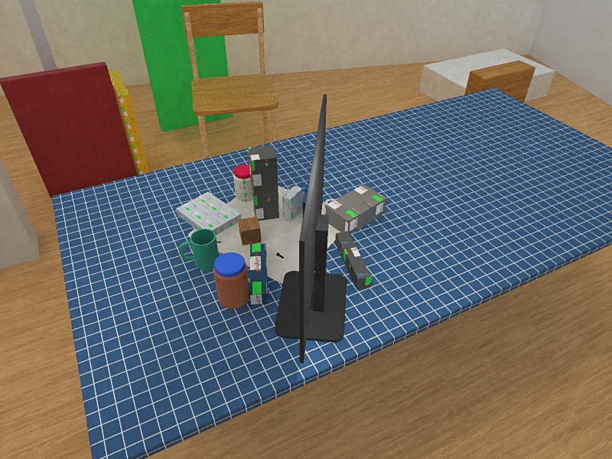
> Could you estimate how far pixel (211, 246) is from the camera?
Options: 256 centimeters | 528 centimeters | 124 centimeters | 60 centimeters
124 centimeters
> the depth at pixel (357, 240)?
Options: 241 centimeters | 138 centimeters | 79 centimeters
138 centimeters
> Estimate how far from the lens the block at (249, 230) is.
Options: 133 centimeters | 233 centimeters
133 centimeters
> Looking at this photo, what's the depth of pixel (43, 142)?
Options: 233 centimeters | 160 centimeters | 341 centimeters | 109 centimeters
233 centimeters
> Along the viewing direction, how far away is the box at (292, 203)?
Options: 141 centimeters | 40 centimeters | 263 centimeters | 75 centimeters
141 centimeters
